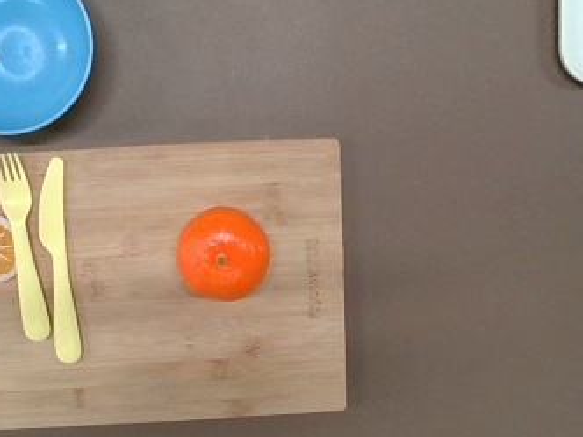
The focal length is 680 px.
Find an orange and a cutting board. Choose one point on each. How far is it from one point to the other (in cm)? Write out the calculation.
Orange: pixel (222, 244), depth ~ 51.6 cm
Cutting board: pixel (171, 353), depth ~ 58.3 cm
Difference in the image plane ~ 10.5 cm
Depth difference = 58.3 - 51.6 = 6.7 cm
Distance = sqrt(difference in the image plane**2 + depth difference**2) = sqrt(10.5**2 + 6.7**2) = 12.5 cm
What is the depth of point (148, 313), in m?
0.578
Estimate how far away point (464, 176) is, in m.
0.586
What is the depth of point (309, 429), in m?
0.609
